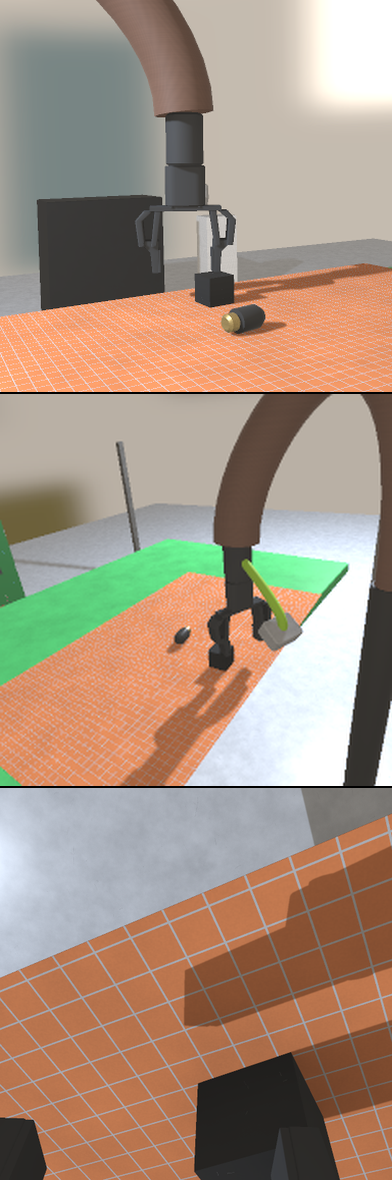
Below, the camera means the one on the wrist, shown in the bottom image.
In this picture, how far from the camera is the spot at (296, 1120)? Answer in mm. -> 121 mm
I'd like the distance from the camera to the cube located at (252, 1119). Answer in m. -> 0.129 m
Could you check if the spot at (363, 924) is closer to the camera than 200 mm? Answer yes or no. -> yes
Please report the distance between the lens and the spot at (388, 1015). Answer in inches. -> 5.3 in
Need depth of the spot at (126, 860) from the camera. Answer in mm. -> 892 mm
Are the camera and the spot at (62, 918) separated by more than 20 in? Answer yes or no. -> yes
